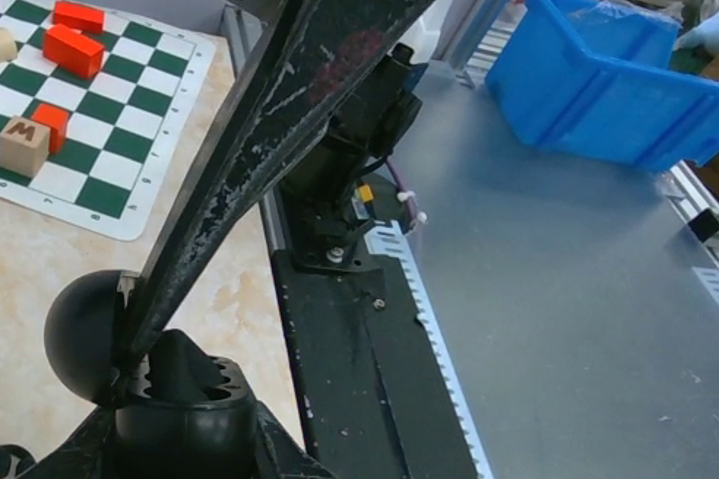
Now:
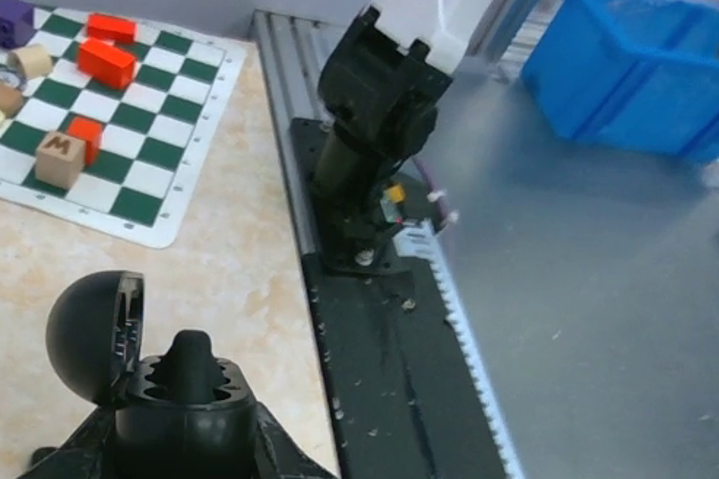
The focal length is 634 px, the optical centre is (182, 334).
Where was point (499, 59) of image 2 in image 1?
[464, 64]
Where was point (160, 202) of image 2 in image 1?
[127, 193]
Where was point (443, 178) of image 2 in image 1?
[412, 179]
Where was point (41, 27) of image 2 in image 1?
[6, 11]
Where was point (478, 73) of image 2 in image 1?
[445, 78]
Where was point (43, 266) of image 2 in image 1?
[4, 256]
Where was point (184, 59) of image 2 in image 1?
[154, 50]
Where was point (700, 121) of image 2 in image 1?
[655, 132]
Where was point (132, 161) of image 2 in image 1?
[99, 151]
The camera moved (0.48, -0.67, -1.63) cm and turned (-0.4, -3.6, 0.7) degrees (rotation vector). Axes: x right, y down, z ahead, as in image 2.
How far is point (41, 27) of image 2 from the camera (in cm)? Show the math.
Same point in image 1: (6, 11)
Lens distortion: small
Without the rotation = (6, 11) rotated by (0.4, 3.6, -0.7) degrees = (44, 12)
Shift in y = 12 − 27 = -15 px
Pixels from centre = 12 − 334 = -322 px
Depth = (focal length × move down − pixels from centre × move ahead) / shift = (634 × (-0.67) − (-322) × (-1.63)) / (-15) = (-424.78 − 524.86) / (-15) = -949.64 / (-15) = 63.3 cm
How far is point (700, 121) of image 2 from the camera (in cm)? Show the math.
Same point in image 1: (655, 132)
Lens distortion: too large to triangulate
Estimated depth ≈ 68.1 cm
